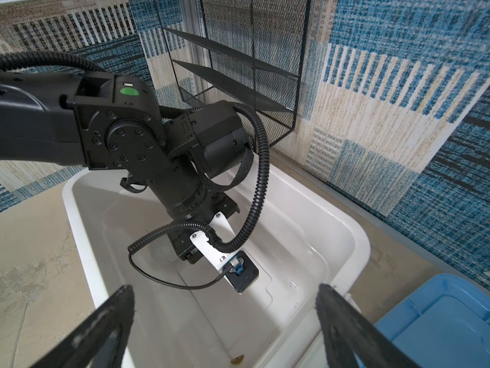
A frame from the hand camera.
(1) Turned a quarter turn clockwise, would the blue lid at (450, 325) sit above the long spoon-tipped rod at (214, 328) in the picture?
1. no 2. yes
Solution: 1
(2) Pick the item nearer the photo's left edge: the blue lid at (450, 325) or the long spoon-tipped rod at (214, 328)?
1. the blue lid 2. the long spoon-tipped rod
Solution: 2
